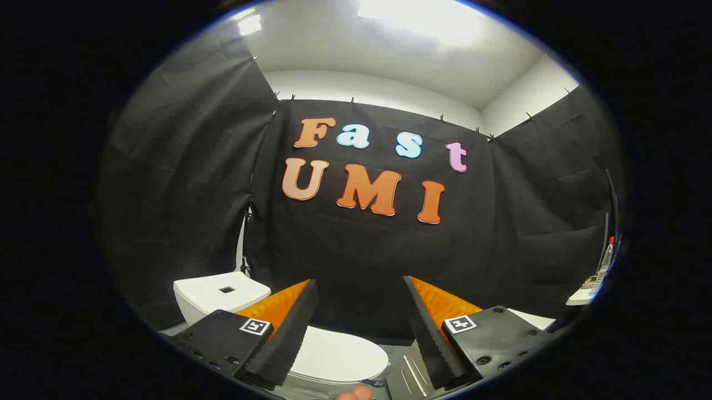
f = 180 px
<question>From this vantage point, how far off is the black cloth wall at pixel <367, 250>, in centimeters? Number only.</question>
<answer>120.9</answer>
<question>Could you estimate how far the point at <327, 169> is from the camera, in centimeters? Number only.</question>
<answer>131.7</answer>
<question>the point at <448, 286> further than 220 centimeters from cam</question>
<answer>Nope</answer>
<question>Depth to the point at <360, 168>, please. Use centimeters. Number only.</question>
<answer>129.5</answer>
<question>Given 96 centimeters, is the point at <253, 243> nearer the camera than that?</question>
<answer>Nope</answer>
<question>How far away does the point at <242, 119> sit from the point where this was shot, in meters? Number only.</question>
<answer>0.960</answer>
